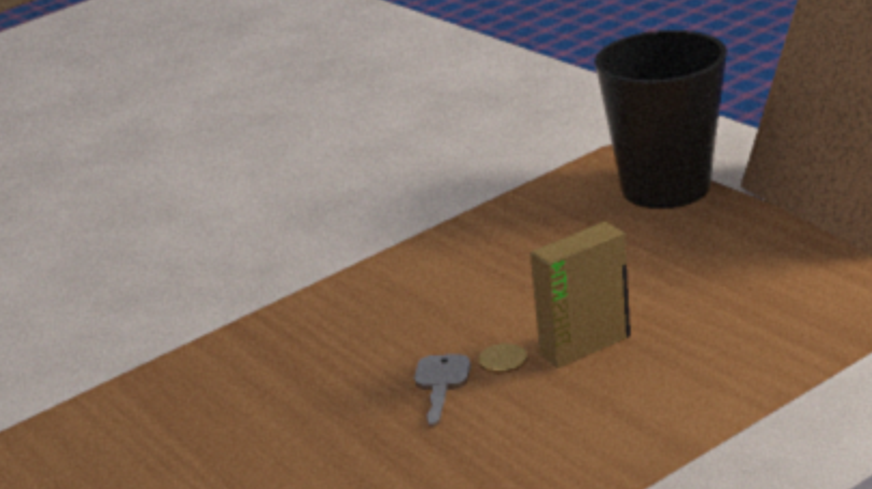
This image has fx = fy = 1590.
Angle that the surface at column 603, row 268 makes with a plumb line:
0°
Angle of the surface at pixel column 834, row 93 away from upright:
22°
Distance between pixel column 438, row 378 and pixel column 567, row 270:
3.1 inches
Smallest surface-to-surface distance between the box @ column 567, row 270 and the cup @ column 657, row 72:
4.3 inches
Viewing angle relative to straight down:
62°
